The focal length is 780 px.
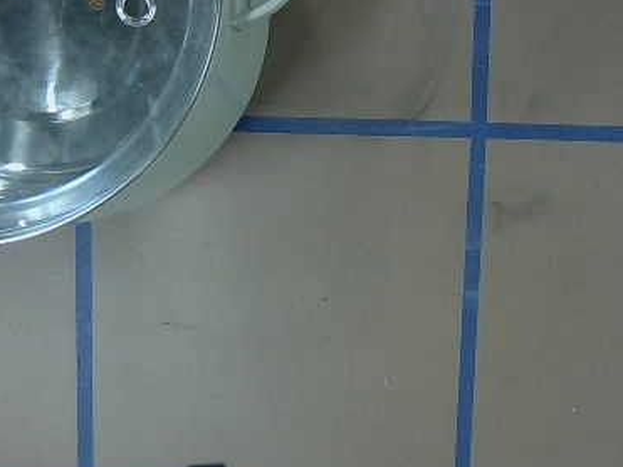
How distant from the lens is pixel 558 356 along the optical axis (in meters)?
0.485

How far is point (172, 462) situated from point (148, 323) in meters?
0.093

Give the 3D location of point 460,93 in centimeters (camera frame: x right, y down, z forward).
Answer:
(9.1, -8.5, 46.3)

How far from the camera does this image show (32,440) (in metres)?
0.534

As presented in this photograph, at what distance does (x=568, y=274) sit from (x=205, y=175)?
23.4 centimetres

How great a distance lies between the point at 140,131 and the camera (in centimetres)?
36.1

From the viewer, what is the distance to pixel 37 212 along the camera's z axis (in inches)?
14.42

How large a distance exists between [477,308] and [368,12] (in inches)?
7.70

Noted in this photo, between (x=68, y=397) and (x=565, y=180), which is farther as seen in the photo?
(x=68, y=397)

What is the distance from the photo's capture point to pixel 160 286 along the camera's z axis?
0.506 meters

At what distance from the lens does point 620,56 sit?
1.469ft

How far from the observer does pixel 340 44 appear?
46.6 cm

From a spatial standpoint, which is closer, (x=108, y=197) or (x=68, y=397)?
(x=108, y=197)

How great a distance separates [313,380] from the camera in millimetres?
506

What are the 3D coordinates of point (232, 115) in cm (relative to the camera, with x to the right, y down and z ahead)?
(-4.3, -6.6, 43.5)

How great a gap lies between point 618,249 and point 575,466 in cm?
14.5

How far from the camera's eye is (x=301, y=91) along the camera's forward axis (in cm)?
47.4

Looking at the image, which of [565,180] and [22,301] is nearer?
[565,180]

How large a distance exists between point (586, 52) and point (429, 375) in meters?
0.225

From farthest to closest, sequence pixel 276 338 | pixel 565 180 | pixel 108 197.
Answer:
1. pixel 276 338
2. pixel 565 180
3. pixel 108 197

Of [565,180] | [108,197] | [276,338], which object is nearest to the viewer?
[108,197]

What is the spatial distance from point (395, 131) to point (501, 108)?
0.218ft

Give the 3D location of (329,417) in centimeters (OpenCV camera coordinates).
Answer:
(1.3, 11.8, 50.9)
